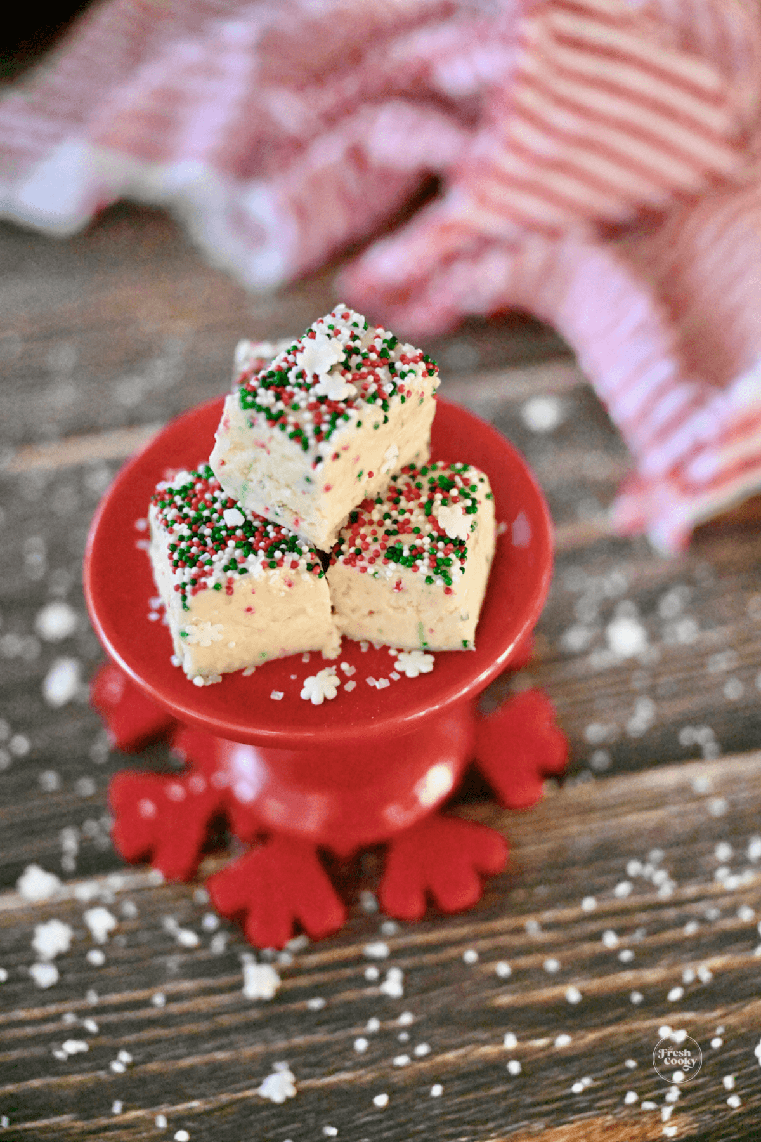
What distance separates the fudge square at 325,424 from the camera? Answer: Close to 24.7 centimetres.
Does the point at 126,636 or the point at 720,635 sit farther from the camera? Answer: The point at 720,635, I'd say.
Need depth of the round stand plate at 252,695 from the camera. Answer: About 26.8 centimetres from the camera.
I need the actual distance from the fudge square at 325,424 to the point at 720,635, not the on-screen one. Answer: Just about 16.9 centimetres.
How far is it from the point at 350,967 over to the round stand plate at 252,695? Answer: Approximately 8.8 centimetres.
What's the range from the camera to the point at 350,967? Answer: It's 31.4 centimetres away.
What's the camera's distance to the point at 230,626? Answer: About 26.2 centimetres.
